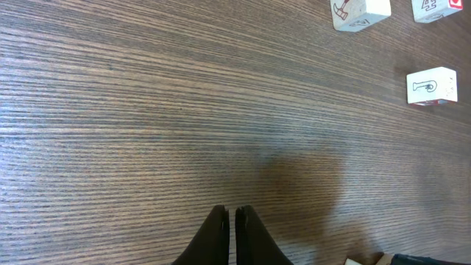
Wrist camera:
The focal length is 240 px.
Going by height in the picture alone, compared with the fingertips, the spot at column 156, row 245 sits lower.
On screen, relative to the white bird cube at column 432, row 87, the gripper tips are lower.
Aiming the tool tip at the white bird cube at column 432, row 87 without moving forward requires 0.185 m to the right and 0.013 m up.
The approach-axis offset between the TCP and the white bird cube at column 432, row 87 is 0.148 m.
